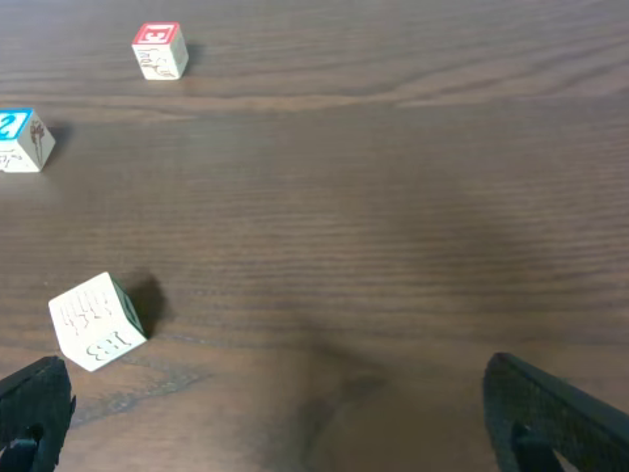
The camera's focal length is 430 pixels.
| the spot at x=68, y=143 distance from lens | 28.6 centimetres |
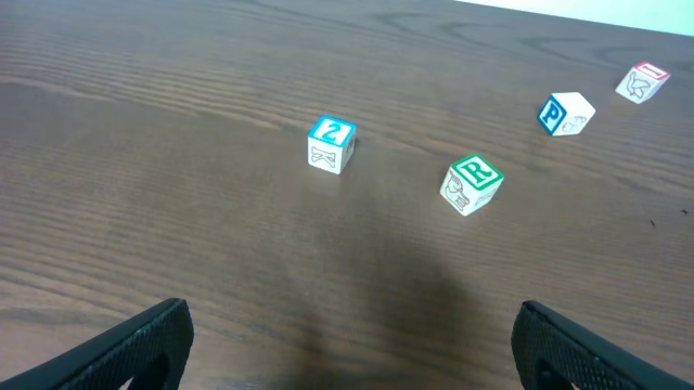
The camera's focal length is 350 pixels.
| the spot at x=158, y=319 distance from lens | 8.1 centimetres |
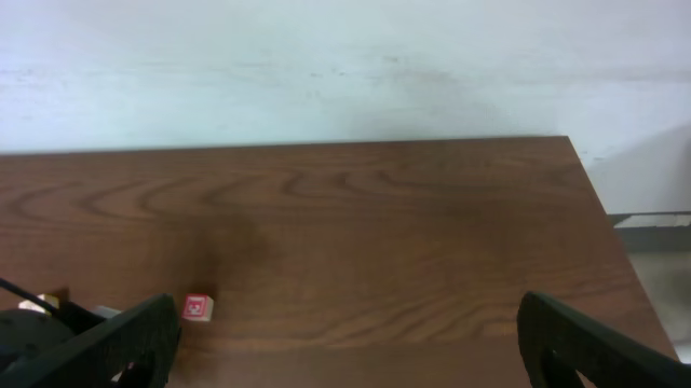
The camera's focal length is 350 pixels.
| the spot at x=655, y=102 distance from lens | 64.1 centimetres |
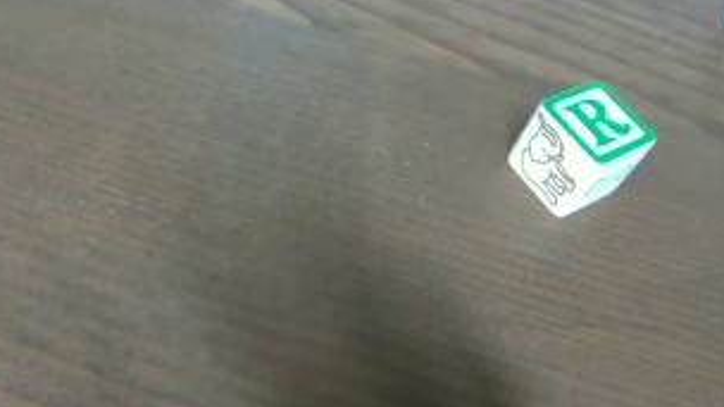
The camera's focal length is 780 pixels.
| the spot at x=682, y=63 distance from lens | 34.0 centimetres |
